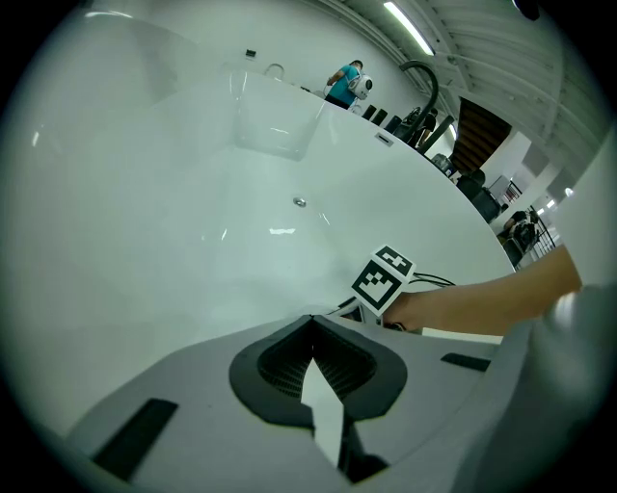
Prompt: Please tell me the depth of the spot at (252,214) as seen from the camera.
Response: About 49.5 cm from the camera.

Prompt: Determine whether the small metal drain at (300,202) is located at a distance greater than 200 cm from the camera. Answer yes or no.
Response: No

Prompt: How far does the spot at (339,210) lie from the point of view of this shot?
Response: 62.9 cm, roughly.

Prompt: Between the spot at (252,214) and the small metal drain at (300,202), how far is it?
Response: Close to 24.9 cm.

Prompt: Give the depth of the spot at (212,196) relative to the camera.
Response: Roughly 45.5 cm.

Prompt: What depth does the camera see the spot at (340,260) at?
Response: It's about 55.6 cm away.

